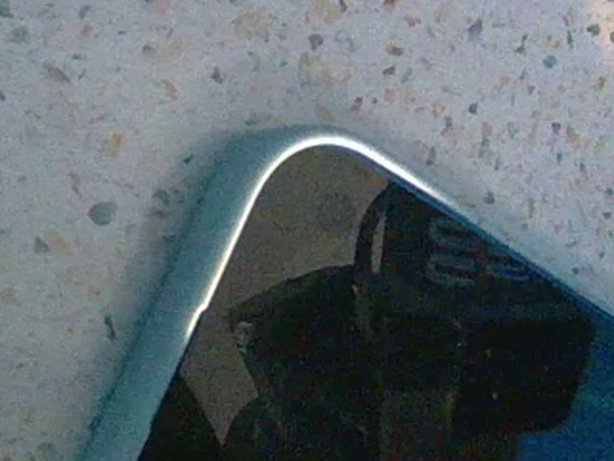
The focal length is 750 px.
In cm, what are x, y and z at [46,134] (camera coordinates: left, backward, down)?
(3.1, -8.7, -1.2)

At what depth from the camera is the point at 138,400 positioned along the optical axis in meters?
0.090

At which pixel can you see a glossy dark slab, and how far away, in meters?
(461, 425), 0.112 meters

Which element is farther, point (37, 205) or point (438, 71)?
point (438, 71)

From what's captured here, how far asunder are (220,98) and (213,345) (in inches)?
1.32

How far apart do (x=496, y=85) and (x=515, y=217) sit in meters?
0.024

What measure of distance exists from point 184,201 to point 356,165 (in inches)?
0.92

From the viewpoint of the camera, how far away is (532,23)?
0.137 metres

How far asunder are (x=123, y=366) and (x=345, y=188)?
3.7 centimetres

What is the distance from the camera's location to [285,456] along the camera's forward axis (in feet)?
0.320

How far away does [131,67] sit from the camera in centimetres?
9.3

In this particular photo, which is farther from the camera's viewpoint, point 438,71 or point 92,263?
point 438,71

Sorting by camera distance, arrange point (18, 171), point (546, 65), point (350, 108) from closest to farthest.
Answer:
point (18, 171) < point (350, 108) < point (546, 65)

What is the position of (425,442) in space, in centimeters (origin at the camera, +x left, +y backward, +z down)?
(-1.7, -10.9, 3.1)

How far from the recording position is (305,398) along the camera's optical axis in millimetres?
99

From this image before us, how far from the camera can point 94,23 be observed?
0.090 metres

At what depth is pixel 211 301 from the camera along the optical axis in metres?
0.091

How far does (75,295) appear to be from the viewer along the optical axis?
9.0 cm
